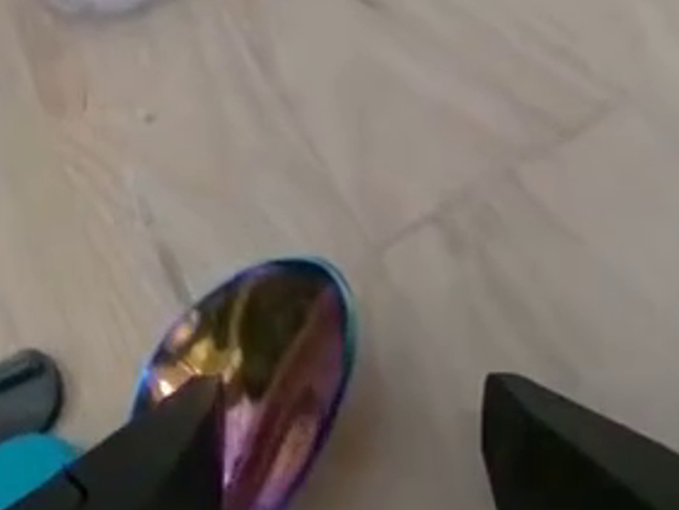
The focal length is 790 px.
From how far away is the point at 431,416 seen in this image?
0.113 meters

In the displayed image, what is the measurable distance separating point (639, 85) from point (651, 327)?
3.9 cm

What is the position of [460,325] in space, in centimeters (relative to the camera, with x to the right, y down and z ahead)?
(1.7, 1.0, 11.7)

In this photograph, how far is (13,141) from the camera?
16.7cm

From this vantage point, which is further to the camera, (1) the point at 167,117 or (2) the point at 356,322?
(1) the point at 167,117

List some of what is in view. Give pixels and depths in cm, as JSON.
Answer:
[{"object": "iridescent spoon", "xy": [262, 392], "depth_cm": 10.7}]

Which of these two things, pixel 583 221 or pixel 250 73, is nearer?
pixel 583 221

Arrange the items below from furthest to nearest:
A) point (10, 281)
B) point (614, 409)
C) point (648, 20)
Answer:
point (10, 281) > point (648, 20) > point (614, 409)

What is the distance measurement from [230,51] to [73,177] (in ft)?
0.133

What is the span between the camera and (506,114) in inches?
5.11

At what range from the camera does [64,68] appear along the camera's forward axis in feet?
0.563

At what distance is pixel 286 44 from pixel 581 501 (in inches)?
4.05

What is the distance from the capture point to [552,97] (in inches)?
5.04

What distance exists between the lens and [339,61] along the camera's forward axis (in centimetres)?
14.6

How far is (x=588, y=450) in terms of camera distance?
8.1cm

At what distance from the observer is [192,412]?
0.296 feet

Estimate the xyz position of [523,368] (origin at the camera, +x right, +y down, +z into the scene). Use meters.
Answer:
(0.025, 0.016, 0.112)

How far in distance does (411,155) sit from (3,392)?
0.084m
